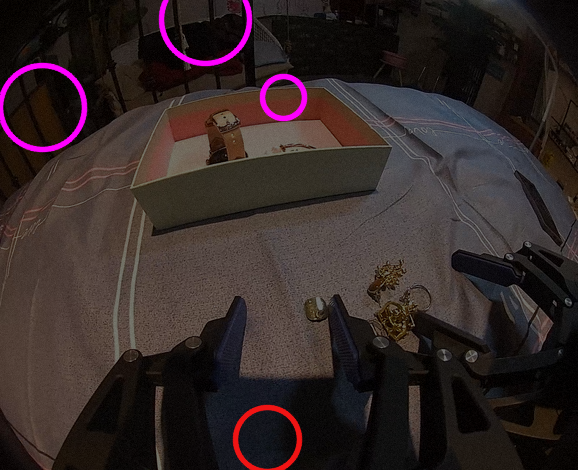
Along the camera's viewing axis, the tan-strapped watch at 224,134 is 15.7 centimeters out.
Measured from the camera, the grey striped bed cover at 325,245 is 15.0 centimeters away.
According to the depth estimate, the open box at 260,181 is 14.9 centimeters from the camera.
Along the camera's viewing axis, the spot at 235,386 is 9.6 centimeters out.
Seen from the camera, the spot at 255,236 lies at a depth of 15.5 centimeters.
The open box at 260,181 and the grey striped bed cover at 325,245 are 6.3 centimeters apart.
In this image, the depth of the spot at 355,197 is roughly 18.2 centimeters.
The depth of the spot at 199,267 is 13.8 centimeters.
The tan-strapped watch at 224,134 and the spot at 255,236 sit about 8.7 centimeters from each other.
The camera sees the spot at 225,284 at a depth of 13.2 centimeters.
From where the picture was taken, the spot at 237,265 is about 14.0 centimeters away.
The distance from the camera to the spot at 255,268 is 13.9 centimeters.
